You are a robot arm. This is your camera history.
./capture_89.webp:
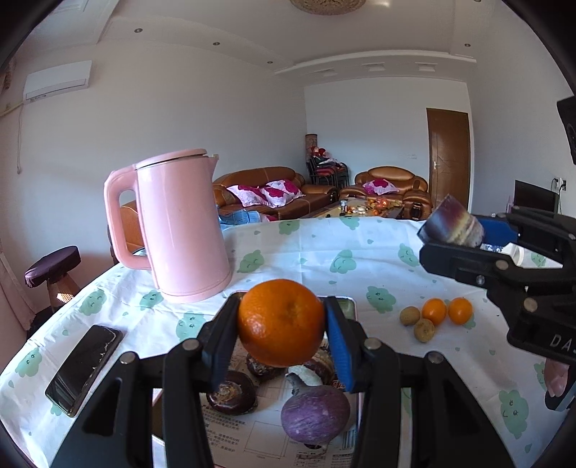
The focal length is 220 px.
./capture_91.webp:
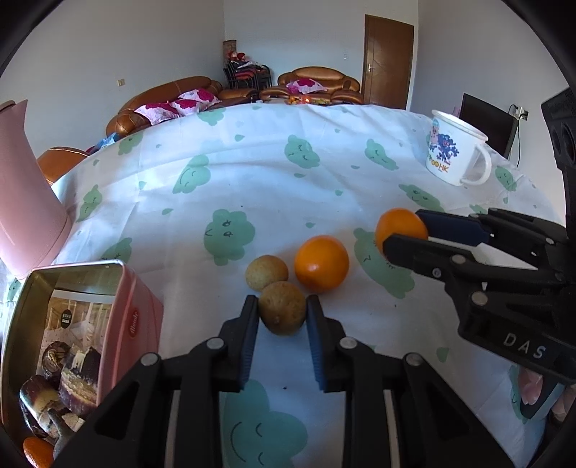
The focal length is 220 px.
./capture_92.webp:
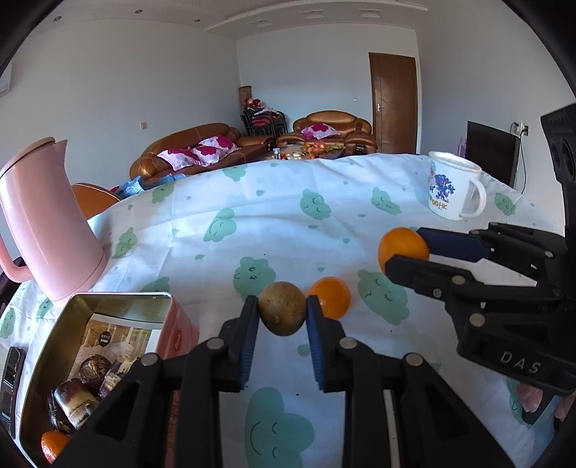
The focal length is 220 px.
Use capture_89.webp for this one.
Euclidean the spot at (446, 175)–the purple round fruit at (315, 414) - 456.6 cm
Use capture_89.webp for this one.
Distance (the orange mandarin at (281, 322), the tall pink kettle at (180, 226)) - 25.5 cm
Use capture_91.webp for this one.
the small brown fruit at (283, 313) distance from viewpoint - 10.4 cm
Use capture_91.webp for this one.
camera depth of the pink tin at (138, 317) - 10.3 cm
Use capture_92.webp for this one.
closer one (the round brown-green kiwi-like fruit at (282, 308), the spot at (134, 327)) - the round brown-green kiwi-like fruit at (282, 308)
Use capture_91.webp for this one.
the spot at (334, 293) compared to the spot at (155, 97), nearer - the spot at (334, 293)
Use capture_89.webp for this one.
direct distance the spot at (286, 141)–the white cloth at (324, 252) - 395.0 cm
